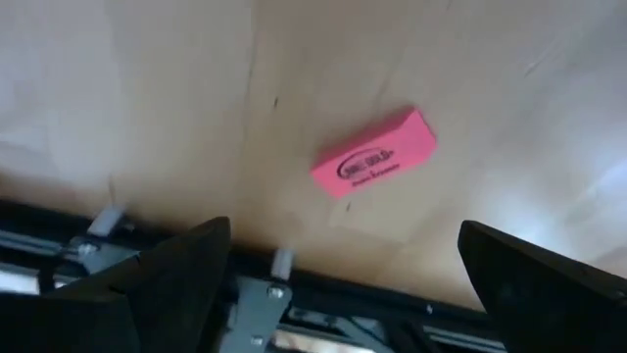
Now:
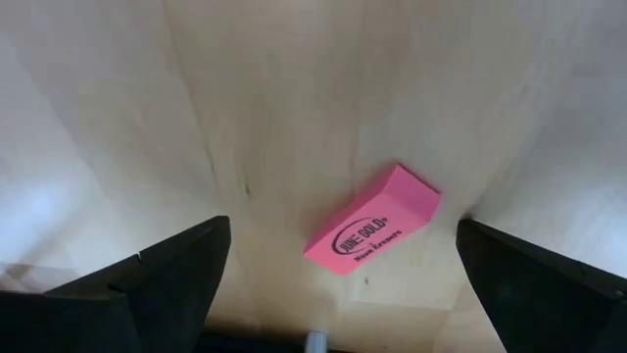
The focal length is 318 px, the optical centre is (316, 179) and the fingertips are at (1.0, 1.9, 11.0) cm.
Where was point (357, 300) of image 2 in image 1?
[332, 225]
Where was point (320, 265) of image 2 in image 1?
[319, 185]
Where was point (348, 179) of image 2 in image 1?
[369, 113]
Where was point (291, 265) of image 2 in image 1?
[287, 183]
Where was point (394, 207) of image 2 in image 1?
[402, 143]
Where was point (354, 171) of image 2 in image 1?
[377, 107]
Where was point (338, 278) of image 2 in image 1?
[324, 202]
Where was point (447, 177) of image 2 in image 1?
[447, 128]
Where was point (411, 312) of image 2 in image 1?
[374, 240]
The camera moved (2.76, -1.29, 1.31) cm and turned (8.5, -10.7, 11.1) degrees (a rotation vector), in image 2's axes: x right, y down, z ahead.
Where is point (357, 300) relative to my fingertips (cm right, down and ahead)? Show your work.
Same point in image 1: (332, 225)
Lens distortion: small
With the camera's turn undone = (332, 225) rotated by (-8.5, 10.7, -11.1) degrees = (408, 266)
Parallax in x = 408 - 357 = 51 px
Pixels from centre = 408 - 316 = 92 px
Depth = (focal length * move right - pixels from centre * move ahead) / parallax = (318 * 2.76 - 92 * 1.31) / 51 = (877.68 - 120.52) / 51 = 757.16 / 51 = 14.8 cm
Right of the camera = (x - centre x) * depth / focal length = (357 - 316) * 14.8 / 318 = 1.9 cm
Down from the camera = (y - centre y) * depth / focal length = (300 - 179) * 14.8 / 318 = 5.6 cm
From the fingertips = (right, down, depth) - fingertips = (1.9, 5.6, 14.8) - (1.0, 1.9, 11.0) = (0.9, 3.7, 3.8) cm
Would the fingertips close on that exact spot? no
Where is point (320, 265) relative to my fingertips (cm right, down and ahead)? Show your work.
Same point in image 1: (319, 185)
Lens distortion: small
With the camera's turn undone = (319, 185) rotated by (-8.5, 10.7, -11.1) degrees = (385, 227)
Parallax in x = 385 - 320 = 65 px
Pixels from centre = 385 - 316 = 69 px
Depth = (focal length * move right - pixels from centre * move ahead) / parallax = (318 * 2.76 - 69 * 1.31) / 65 = (877.68 - 90.39) / 65 = 787.29 / 65 = 12.1 cm
Right of the camera = (x - centre x) * depth / focal length = (320 - 316) * 12.1 / 318 = 0.2 cm
Down from the camera = (y - centre y) * depth / focal length = (265 - 179) * 12.1 / 318 = 3.3 cm
From the fingertips = (right, down, depth) - fingertips = (0.2, 3.3, 12.1) - (1.0, 1.9, 11.0) = (-0.8, 1.4, 1.1) cm
Would the fingertips close on that exact spot? maybe
